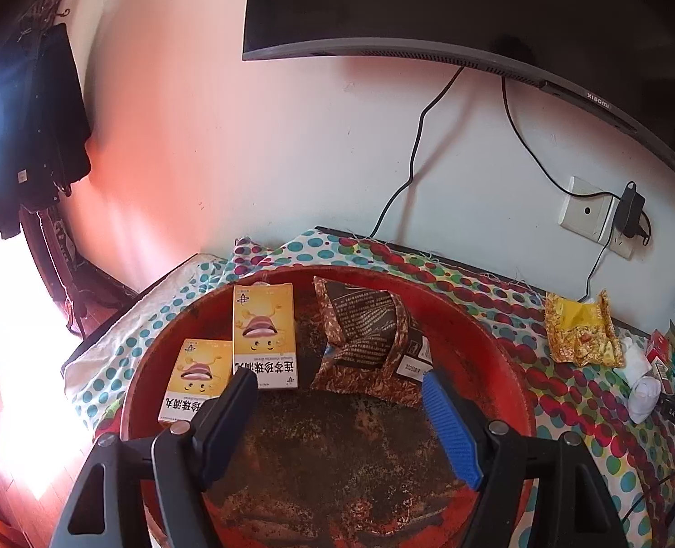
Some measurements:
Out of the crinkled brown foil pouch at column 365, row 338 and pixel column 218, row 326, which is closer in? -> the crinkled brown foil pouch at column 365, row 338
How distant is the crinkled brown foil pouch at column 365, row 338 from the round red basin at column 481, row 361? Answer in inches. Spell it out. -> five inches
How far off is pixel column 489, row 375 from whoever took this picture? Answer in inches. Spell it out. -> nine inches
